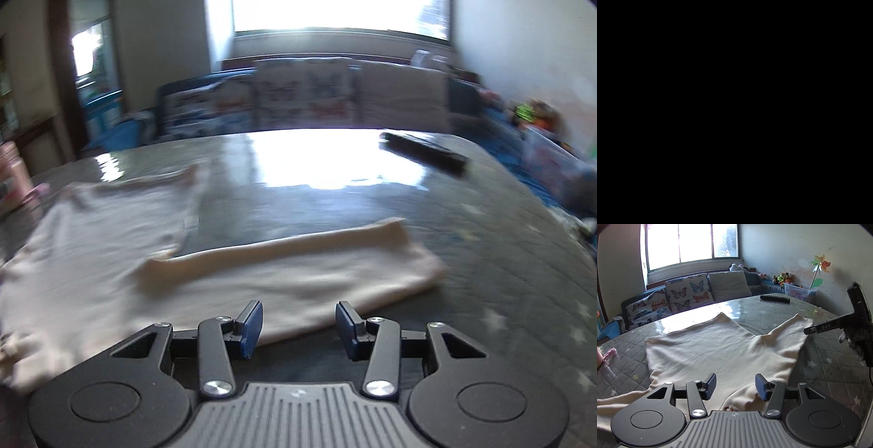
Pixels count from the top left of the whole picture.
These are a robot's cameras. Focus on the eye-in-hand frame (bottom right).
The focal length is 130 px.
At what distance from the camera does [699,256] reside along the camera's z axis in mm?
2157

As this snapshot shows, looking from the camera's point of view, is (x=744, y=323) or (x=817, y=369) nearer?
(x=817, y=369)

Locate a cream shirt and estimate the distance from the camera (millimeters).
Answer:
[709,350], 306 millimeters

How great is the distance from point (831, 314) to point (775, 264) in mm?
1860

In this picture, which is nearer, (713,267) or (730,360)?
(730,360)

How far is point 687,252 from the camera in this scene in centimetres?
200.2

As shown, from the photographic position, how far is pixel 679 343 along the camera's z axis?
33.4 centimetres

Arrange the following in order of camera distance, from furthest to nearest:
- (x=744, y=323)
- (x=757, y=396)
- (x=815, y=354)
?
(x=744, y=323) → (x=815, y=354) → (x=757, y=396)

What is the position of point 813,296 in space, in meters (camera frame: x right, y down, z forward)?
(1.007, -0.633, 1.359)

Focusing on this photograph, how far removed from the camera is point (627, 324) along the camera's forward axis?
119.1 centimetres

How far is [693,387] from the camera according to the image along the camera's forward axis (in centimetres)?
9.3

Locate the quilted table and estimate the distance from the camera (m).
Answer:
[830, 362], 0.248 m

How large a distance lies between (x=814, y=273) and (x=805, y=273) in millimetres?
217

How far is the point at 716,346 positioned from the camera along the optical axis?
318 millimetres

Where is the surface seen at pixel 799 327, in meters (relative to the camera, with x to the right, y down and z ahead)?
(0.199, -0.054, 0.369)

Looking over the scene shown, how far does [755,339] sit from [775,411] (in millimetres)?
263

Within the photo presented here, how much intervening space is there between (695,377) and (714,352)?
83mm

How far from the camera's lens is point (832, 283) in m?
1.113

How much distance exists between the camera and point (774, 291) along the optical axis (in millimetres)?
1871
